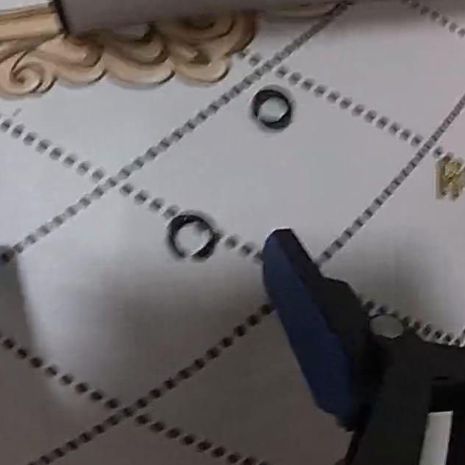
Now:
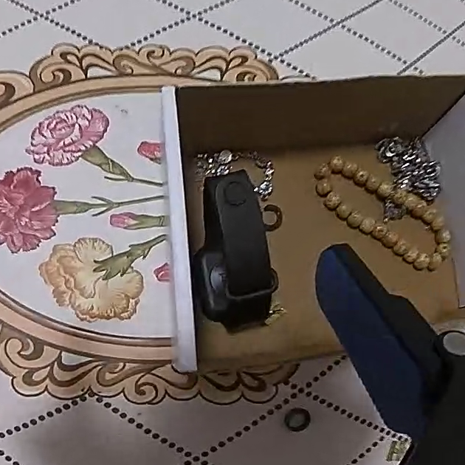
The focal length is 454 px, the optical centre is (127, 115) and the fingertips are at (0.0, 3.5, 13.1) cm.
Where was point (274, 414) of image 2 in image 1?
[233, 101]
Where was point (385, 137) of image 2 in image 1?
out of view
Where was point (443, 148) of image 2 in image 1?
out of view
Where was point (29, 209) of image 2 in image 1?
out of view
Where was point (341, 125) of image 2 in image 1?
out of view
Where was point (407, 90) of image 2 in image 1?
out of view
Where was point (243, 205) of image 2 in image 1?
out of view
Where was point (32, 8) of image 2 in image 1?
out of view
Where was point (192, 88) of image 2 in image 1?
out of view
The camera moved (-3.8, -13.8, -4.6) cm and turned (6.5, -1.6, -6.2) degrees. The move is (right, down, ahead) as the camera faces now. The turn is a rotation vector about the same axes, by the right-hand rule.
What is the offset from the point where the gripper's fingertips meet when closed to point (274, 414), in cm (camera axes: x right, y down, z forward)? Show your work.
Same point in image 1: (233, 101)
Lens distortion: too large to triangulate
Estimated depth ≈ 18.7 cm
Right of the camera ≈ 7.6 cm
Down from the camera ≈ 15.4 cm
From the fingertips = (right, down, depth) − fingertips = (7.6, 15.4, 18.7) − (0.0, 3.5, 13.1) = (7.6, 11.9, 5.6) cm
Would closing now pinch that exact spot? no
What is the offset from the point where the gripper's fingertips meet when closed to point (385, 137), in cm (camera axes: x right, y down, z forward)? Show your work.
Same point in image 1: out of view, so can't triangulate
Estimated depth ≈ 24.9 cm
Right of the camera ≈ 16.0 cm
Down from the camera ≈ 1.4 cm
From the fingertips = (right, down, depth) − fingertips = (16.0, 1.4, 24.9) − (0.0, 3.5, 13.1) = (16.0, -2.1, 11.8) cm
Would closing now pinch that exact spot? no
